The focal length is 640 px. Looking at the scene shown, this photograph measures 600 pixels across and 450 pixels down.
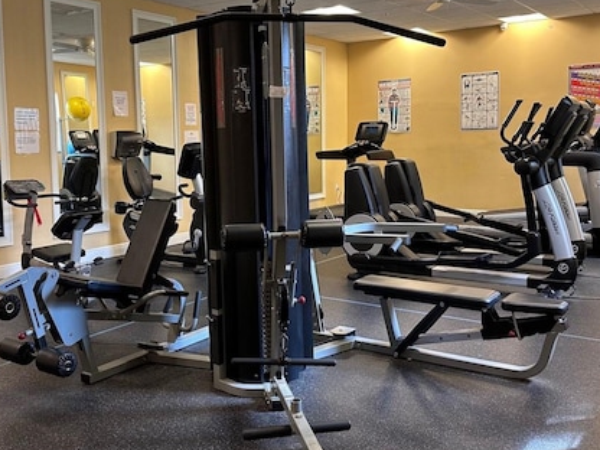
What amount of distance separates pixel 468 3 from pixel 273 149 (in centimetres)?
614

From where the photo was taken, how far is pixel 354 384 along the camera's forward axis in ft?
10.1

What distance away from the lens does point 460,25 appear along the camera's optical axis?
9050 millimetres

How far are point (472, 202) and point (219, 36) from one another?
740 centimetres

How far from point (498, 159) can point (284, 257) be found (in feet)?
24.9

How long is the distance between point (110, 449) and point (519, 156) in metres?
3.83

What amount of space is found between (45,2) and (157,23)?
1.51m

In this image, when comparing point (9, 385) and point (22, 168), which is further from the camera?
point (22, 168)

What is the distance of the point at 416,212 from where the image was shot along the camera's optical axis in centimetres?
529

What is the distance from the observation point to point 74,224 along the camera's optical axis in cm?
485

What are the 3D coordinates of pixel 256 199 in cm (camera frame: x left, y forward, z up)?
(20, 284, 11)

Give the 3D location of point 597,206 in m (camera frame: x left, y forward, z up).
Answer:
(-2.75, 6.09, 0.17)

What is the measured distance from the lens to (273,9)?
2.44 metres

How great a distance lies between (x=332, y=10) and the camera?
7744 mm

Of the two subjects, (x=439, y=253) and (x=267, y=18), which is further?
(x=439, y=253)

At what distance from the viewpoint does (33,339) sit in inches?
111

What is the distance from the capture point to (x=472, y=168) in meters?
9.46

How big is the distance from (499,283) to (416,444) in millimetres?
2839

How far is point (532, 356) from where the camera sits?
348cm

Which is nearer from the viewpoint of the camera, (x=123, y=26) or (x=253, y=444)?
(x=253, y=444)

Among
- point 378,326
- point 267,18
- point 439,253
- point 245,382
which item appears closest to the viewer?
point 267,18

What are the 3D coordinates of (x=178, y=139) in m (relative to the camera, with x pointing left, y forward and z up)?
(1.41, 7.26, 1.00)

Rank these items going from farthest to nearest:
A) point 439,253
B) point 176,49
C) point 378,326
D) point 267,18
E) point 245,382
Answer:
point 176,49 → point 439,253 → point 378,326 → point 245,382 → point 267,18
